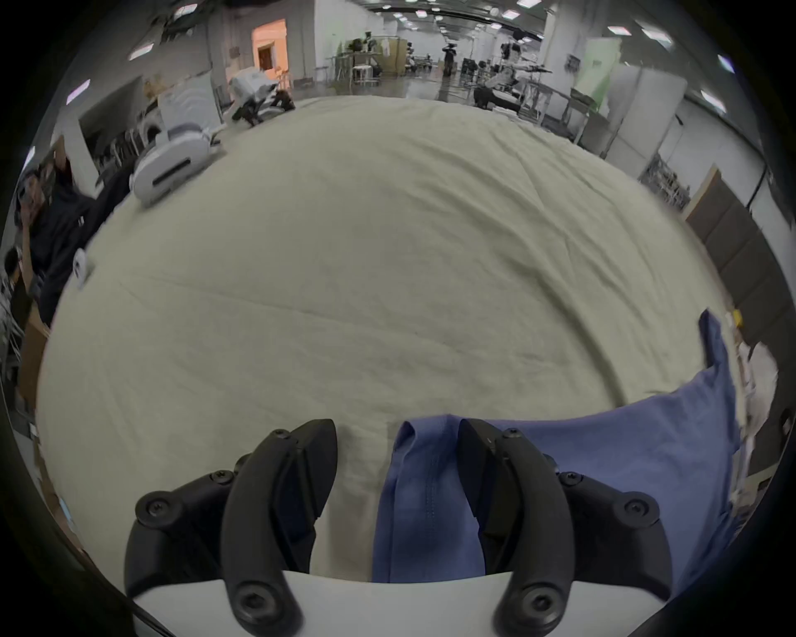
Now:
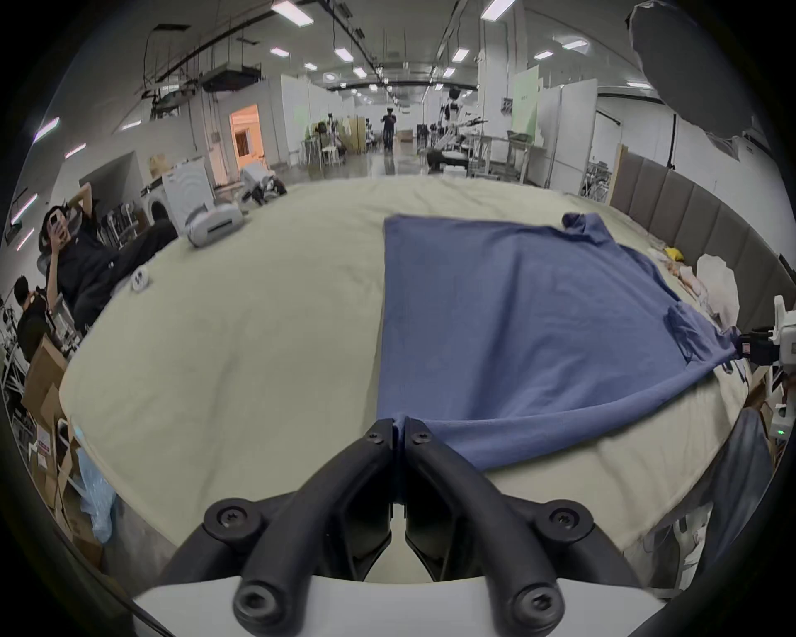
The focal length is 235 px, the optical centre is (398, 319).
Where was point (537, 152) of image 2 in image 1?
[599, 121]
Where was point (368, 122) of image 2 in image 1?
[410, 47]
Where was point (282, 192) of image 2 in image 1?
[289, 107]
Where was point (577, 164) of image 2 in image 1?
[643, 150]
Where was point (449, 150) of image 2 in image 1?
[500, 91]
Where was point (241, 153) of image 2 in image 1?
[264, 68]
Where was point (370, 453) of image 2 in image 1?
on the gripper
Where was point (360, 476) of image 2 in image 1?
on the gripper
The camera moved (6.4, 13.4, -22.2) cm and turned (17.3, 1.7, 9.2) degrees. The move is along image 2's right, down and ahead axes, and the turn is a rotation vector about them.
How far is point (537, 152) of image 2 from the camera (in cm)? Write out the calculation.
Same point in image 1: (599, 121)
Lens distortion: too large to triangulate
Estimated depth ≈ 277.6 cm
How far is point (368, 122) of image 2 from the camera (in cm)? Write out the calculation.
Same point in image 1: (410, 47)
Lens distortion: too large to triangulate
Estimated depth ≈ 490.3 cm
